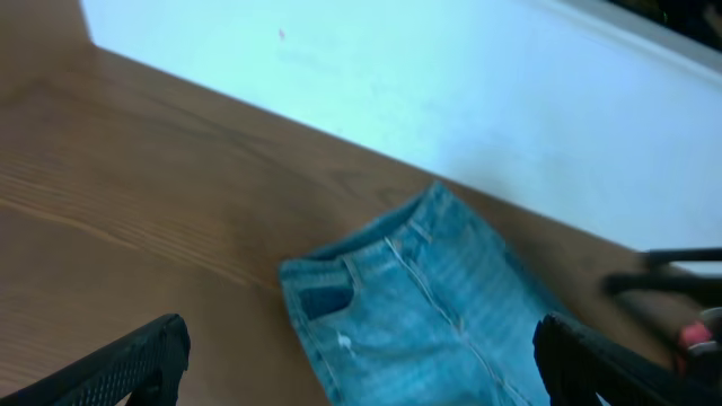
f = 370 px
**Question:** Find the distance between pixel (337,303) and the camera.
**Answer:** 52.6 cm.

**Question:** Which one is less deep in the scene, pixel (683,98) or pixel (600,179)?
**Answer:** Pixel (683,98).

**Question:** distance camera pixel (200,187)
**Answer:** 58.0 cm.

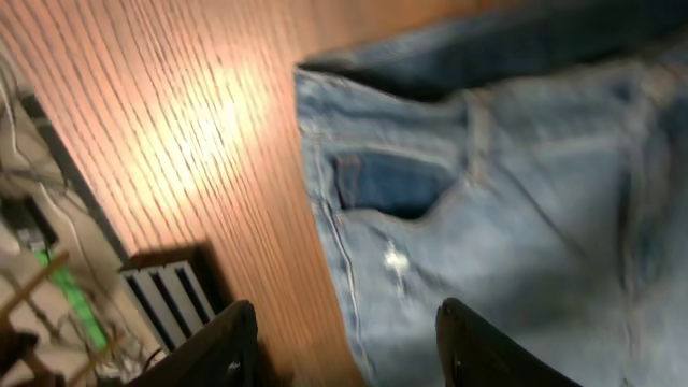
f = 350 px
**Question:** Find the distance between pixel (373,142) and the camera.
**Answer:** 22.0 cm.

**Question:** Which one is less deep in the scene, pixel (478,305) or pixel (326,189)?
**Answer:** Pixel (326,189).

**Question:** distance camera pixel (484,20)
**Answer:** 19.0 cm.

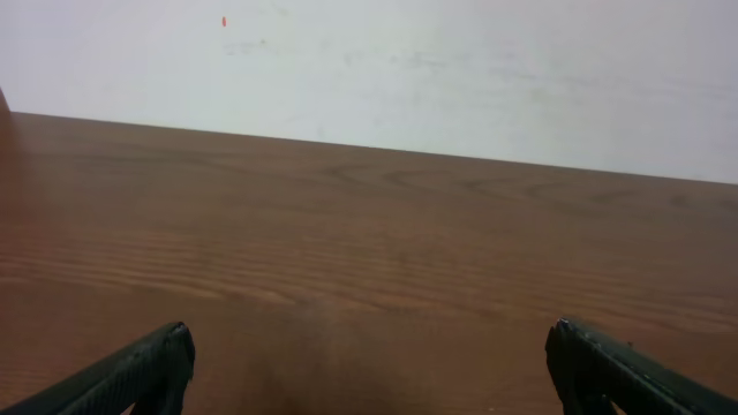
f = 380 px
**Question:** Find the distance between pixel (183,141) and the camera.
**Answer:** 56.8 cm.

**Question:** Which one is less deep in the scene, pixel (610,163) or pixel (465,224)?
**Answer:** Pixel (465,224).

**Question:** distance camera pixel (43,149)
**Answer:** 50.2 cm.

